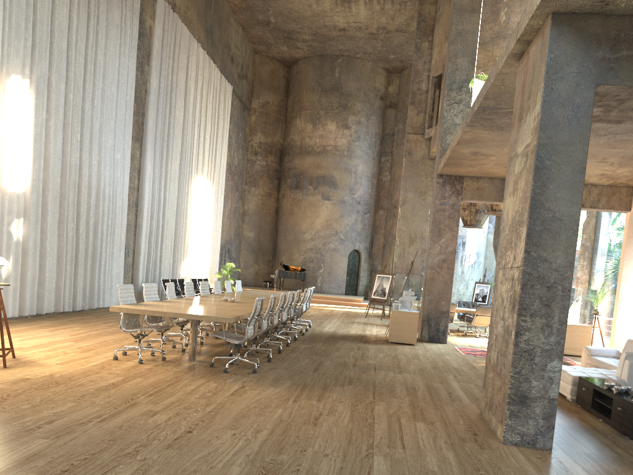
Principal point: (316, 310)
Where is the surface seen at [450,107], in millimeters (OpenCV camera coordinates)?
(3018, -4577, 12251)

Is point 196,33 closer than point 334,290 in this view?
Yes

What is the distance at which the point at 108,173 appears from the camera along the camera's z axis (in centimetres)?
1318

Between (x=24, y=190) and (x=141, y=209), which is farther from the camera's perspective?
(x=141, y=209)

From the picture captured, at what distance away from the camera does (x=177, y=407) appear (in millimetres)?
5308

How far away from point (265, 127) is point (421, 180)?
10794 millimetres

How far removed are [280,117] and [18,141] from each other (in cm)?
1914

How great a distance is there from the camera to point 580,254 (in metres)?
16.4

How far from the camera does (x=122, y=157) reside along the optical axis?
541 inches

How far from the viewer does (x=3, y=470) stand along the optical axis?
348cm

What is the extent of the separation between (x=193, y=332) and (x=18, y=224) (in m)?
4.82

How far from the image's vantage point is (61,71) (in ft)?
35.9

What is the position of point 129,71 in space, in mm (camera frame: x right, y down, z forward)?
(-4720, -6044, 13712)

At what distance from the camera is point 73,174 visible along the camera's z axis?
11738 mm

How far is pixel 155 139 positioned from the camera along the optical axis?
1569cm

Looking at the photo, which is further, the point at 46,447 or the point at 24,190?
the point at 24,190

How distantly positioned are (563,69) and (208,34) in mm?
17797

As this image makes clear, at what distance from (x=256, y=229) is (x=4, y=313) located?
2088cm

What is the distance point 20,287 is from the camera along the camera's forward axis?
34.0 ft

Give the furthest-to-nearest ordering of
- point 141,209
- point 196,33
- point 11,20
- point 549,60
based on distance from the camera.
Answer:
point 196,33 → point 141,209 → point 11,20 → point 549,60

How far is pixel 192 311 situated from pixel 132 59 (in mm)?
9708

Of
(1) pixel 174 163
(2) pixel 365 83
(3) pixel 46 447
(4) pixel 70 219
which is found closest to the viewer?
(3) pixel 46 447

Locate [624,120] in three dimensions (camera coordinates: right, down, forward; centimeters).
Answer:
(320, -197, 564)
